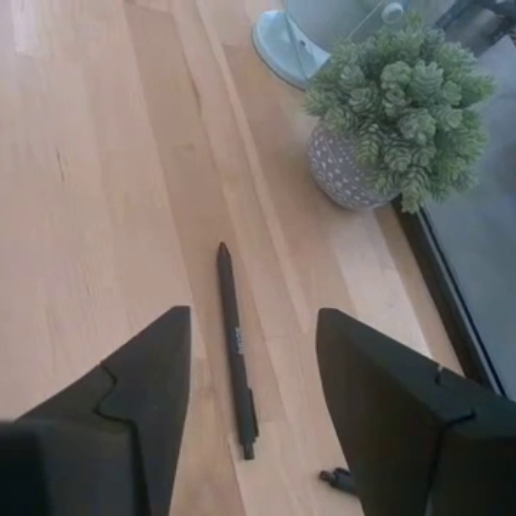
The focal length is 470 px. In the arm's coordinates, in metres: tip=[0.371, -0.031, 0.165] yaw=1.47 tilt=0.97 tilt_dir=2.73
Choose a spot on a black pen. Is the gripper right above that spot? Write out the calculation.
Black pen: at (242, 396)
Going straight down, the gripper lands at: (96, 446)
Offset right in the image ≈ 0.085 m
Offset up in the image ≈ 0.035 m
Image right, in the arm's axes = (cos(yaw), sin(yaw)) = (cos(1.47), sin(1.47)) = (0.101, 0.995)
Image up, in the arm's axes = (-sin(yaw), cos(yaw)) = (-0.995, 0.101)
Move = offset right × image right + offset up × image up = 0.085 × (0.101, 0.995) + 0.035 × (-0.995, 0.101) = (-0.026, 0.088) m
New position = tip + move = (0.371, -0.031) + (-0.026, 0.088) = (0.345, 0.057) m
Length of the move = √((-0.026)² + 0.088²) = 0.092 m
Lined up (within 0.02 m)? 0.092 ≥ 0.02, so no
